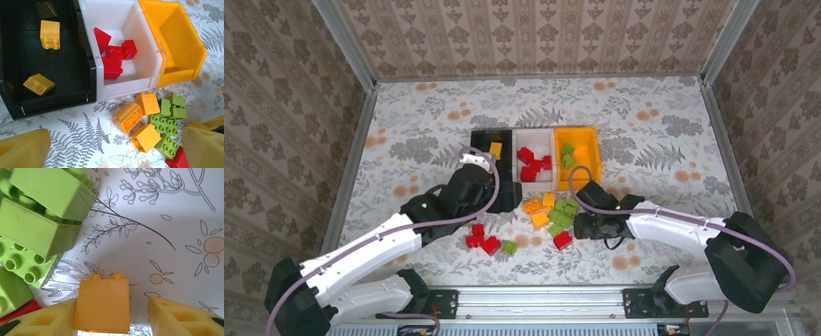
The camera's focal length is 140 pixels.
Operator: teleop check: sideways distance from claw to the black bin at (x=52, y=105)? (Unit: centimeters) Leave out the unit. Count left as positive.
Robot: 9.1
Operator: Robot, how far forward along the approach axis is the black bin at (x=52, y=105) from your fingertips? (Unit: centimeters) Leave out the unit.
Robot: 9.7
